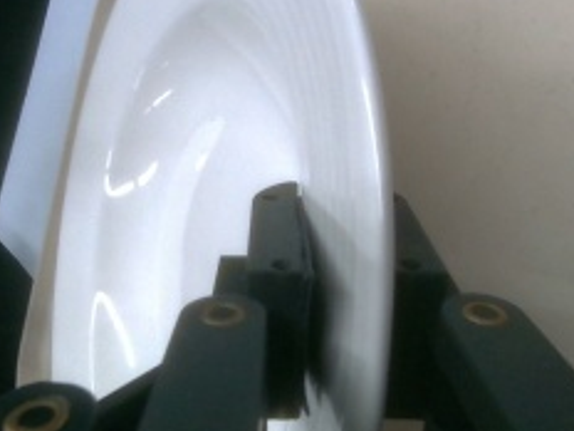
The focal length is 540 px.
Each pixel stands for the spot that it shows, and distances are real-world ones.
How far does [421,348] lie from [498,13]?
0.279 ft

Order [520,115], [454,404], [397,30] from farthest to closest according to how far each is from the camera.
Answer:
[397,30]
[520,115]
[454,404]

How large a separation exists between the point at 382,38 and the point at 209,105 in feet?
0.207

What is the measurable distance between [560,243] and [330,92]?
6.2 cm

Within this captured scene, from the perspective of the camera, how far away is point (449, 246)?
13.2 centimetres

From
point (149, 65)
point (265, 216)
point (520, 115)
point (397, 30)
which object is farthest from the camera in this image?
point (149, 65)

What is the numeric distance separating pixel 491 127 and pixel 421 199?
0.025m

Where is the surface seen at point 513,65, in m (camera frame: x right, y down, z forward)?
(0.051, -0.034, 0.121)

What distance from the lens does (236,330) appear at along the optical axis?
2.75 inches

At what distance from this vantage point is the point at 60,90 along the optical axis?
40.1cm

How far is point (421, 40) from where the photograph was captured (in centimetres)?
14.0

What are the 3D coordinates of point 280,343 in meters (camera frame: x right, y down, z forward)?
(-0.001, 0.019, 0.080)

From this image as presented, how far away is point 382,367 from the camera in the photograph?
73mm

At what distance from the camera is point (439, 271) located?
7.8 cm

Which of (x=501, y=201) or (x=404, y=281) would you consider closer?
(x=404, y=281)

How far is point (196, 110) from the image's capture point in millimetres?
188

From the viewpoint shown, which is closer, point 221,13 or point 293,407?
point 293,407

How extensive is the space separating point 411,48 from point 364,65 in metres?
0.075

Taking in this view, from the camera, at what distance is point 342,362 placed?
3.06 inches

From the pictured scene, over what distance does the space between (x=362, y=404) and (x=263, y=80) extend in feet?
0.360

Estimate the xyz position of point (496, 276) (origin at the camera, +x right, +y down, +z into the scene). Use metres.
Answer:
(0.047, 0.014, 0.122)

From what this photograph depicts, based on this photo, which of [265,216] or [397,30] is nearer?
[265,216]

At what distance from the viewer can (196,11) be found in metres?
0.180
